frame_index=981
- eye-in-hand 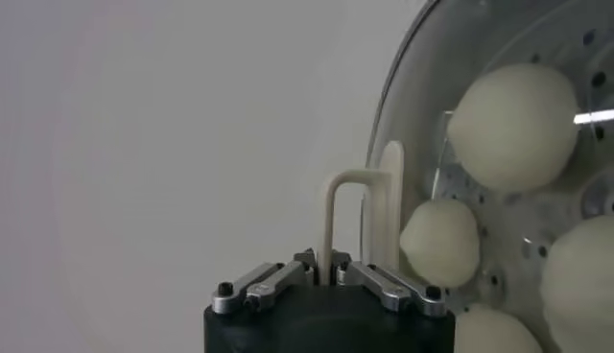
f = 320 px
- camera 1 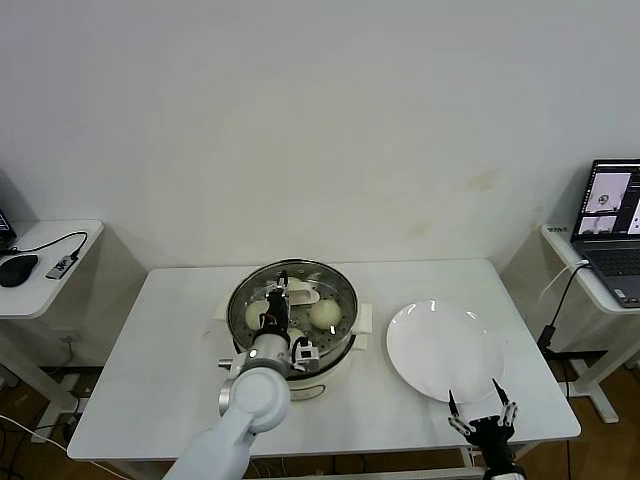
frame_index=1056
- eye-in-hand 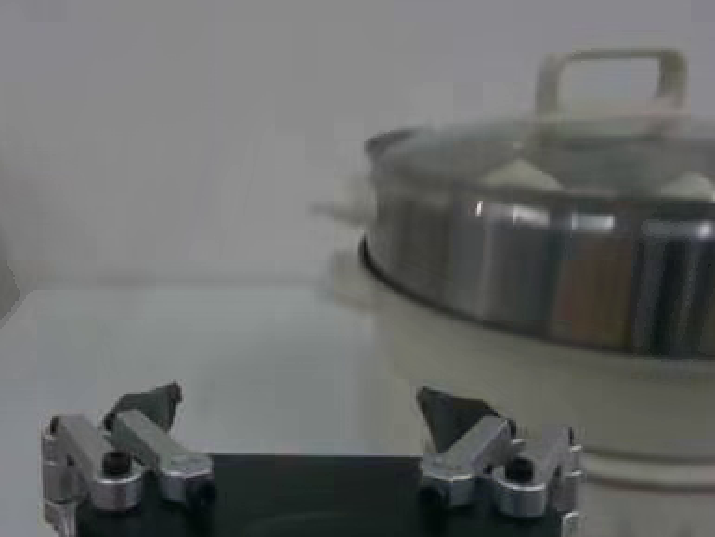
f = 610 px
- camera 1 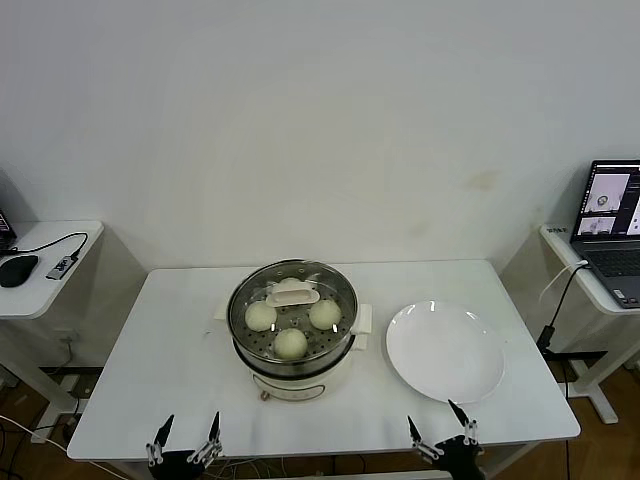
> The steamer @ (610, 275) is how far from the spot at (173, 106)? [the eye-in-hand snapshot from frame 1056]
Roughly 55.4 centimeters.
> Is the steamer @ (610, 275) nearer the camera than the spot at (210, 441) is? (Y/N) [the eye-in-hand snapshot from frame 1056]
Y.
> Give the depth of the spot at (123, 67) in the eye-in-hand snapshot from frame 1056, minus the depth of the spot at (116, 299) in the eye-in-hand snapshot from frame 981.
16.4 centimeters.
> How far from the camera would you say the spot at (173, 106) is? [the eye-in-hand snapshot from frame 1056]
Roughly 69.6 centimeters.
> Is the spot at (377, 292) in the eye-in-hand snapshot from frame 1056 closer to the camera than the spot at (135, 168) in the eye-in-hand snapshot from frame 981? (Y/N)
Y.
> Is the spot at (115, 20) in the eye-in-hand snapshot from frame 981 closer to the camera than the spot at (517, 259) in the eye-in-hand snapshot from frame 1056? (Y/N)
N.
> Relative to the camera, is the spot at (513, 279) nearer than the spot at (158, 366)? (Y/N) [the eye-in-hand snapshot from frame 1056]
Y.
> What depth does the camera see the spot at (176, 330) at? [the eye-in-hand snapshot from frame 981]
Roughly 52.0 centimeters.
